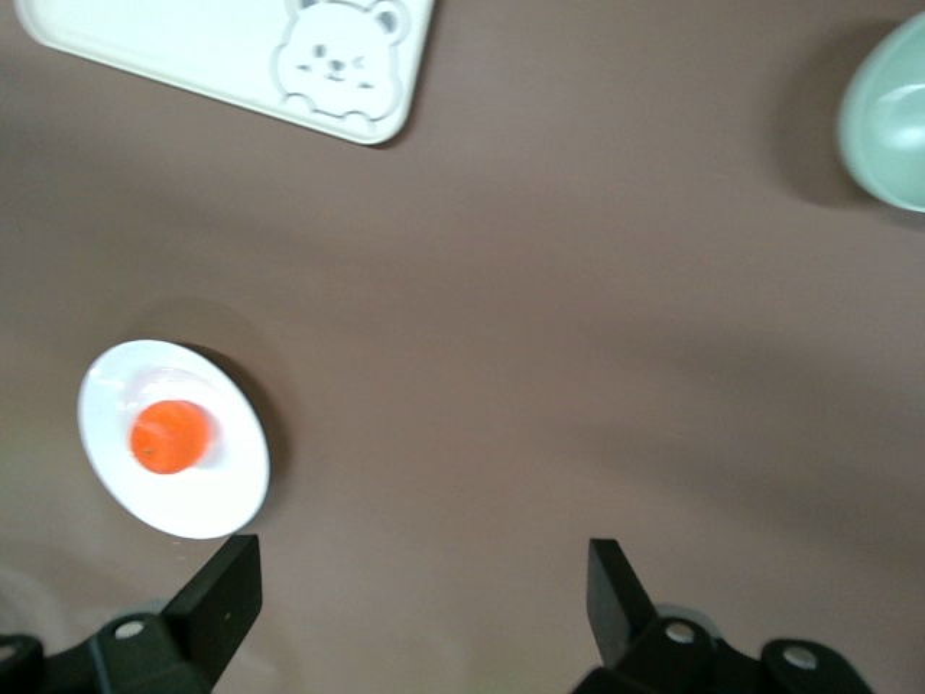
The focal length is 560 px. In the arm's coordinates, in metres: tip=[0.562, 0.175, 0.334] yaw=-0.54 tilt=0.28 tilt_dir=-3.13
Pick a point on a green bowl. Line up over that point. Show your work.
Green bowl: at (882, 119)
Spot straight below the gripper: (544, 319)
Error right in the picture ≈ 0.226 m
Error up in the picture ≈ 0.150 m
Picture right, in the arm's axes = (cos(yaw), sin(yaw)) = (cos(-0.54), sin(-0.54)) = (0.858, -0.514)
Picture up, in the arm's axes = (-sin(yaw), cos(yaw)) = (0.514, 0.858)
Move = error right · picture right + error up · picture up = 0.226 · (0.858, -0.514) + 0.150 · (0.514, 0.858) = (0.271, 0.013) m
Goal = tip + move = (0.562, 0.175) + (0.271, 0.013) = (0.833, 0.188) m
Distance to move = √(0.271² + 0.013²) = 0.271 m
Lined up before moving (within 0.02 m)? 0.271 ≥ 0.02, so no
